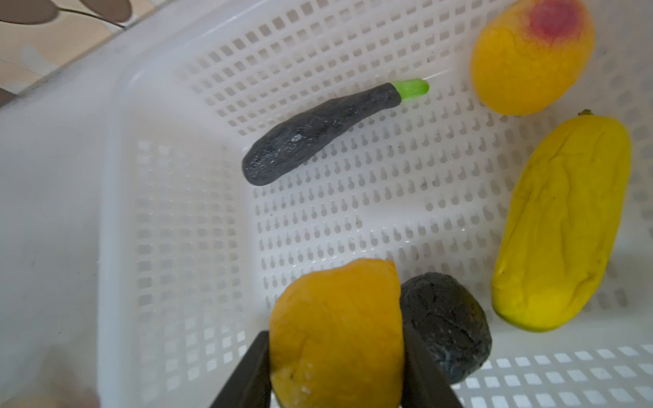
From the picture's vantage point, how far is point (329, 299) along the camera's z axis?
0.09m

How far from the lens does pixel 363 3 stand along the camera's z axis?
165 mm

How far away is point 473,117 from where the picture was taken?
201mm

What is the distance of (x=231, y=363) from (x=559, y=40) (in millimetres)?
296

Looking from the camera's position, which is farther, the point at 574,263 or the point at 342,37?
the point at 342,37

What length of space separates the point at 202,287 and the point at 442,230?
0.19m

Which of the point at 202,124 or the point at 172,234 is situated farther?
the point at 202,124

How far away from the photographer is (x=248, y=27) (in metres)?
0.17

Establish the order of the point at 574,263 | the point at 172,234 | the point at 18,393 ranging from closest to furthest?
the point at 574,263
the point at 172,234
the point at 18,393

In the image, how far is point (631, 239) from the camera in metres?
0.16

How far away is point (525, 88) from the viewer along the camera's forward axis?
15.2 centimetres

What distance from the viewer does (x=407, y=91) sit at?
0.20 metres

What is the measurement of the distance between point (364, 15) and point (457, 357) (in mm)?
200

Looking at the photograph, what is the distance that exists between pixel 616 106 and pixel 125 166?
12.46 inches

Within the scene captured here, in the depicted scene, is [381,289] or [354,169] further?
[354,169]

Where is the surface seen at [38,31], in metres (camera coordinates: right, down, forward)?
(-0.431, -0.242, 0.407)

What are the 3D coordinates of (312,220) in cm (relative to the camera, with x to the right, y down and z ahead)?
(-1.2, 1.3, 24.0)

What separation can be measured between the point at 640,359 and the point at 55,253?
57.7 cm

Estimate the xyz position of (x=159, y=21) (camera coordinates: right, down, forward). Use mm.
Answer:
(-228, -234, 365)

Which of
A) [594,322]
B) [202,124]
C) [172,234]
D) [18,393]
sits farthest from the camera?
[18,393]

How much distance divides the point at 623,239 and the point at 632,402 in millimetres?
89

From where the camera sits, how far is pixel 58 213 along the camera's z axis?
0.38m

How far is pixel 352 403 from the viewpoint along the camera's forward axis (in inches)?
3.01
